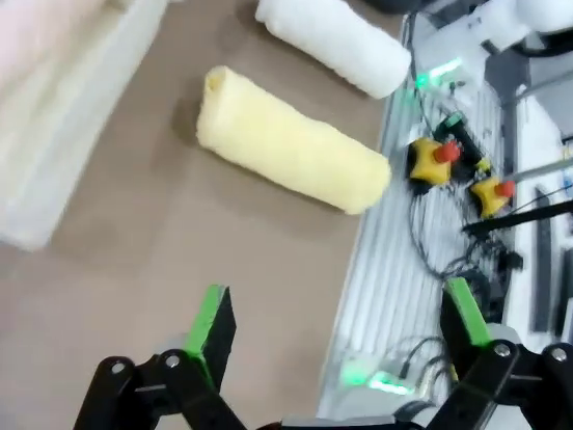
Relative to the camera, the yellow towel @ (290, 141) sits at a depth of 35.9 centimetres.
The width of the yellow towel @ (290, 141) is 7.4 centimetres.
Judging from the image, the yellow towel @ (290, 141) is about 21.4 centimetres long.
